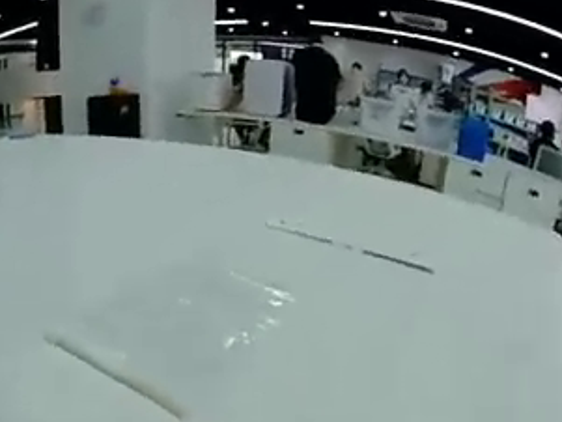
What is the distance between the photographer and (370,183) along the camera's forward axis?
1.116m

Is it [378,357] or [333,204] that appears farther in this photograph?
[333,204]

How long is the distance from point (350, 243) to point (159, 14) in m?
2.672

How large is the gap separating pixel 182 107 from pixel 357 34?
4.296 meters

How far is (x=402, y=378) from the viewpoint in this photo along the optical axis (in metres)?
0.352

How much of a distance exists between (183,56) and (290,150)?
48.35 inches

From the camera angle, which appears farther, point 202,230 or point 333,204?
point 333,204

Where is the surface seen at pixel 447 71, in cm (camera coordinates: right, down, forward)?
(281.2, -231.4, 579.8)

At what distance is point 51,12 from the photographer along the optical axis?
112.23 inches

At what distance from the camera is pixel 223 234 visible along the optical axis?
632 millimetres

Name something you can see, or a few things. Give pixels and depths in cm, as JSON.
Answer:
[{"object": "white pillar", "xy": [129, 21], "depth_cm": 254.9}, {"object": "table", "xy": [456, 338], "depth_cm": 42.8}, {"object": "bag", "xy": [185, 329], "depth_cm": 38.0}]

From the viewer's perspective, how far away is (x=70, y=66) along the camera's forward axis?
278.5 centimetres

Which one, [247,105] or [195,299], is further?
[247,105]

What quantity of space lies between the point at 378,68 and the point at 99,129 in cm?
486.5

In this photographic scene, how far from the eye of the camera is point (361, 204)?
0.895 m

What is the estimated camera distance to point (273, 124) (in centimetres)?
256.3

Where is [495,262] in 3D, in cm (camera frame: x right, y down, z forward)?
(42.9, 7.7, 69.2)

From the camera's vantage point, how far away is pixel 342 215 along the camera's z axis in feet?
2.621
